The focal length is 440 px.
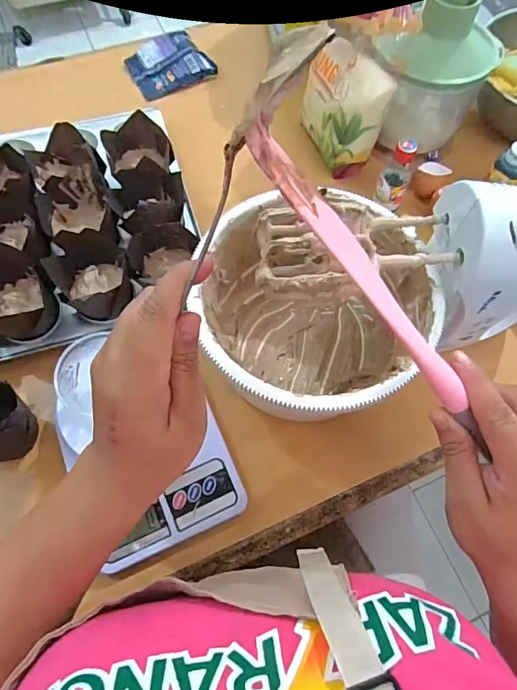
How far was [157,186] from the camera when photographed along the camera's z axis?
49.8 cm

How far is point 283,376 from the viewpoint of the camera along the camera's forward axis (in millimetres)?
439

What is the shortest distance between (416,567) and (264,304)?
468 mm

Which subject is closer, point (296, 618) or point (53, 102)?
point (296, 618)

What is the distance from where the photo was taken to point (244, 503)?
392 millimetres

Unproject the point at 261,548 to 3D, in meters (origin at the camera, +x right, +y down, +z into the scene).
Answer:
(0.003, 0.183, 0.395)

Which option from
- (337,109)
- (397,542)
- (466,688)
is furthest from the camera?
(397,542)

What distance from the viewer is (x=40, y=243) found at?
1.498ft

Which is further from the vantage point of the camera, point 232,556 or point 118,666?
point 232,556

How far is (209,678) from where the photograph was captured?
8.39 inches

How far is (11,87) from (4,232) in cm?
27.0

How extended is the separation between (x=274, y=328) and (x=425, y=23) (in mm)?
368

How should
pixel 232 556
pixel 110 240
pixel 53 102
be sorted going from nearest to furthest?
pixel 232 556 → pixel 110 240 → pixel 53 102

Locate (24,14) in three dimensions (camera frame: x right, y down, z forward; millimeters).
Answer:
(-978, -1380, 1834)

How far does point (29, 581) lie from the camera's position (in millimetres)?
255

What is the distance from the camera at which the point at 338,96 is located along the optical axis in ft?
1.61

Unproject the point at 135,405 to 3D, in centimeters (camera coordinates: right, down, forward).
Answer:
(-5.9, 2.9, 20.9)

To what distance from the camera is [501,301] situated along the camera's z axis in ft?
1.19

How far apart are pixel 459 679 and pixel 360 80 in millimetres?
517

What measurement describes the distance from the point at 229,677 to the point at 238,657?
0.044 feet

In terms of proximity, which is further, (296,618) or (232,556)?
(232,556)

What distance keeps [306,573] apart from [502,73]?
0.63 m

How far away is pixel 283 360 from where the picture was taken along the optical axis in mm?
448
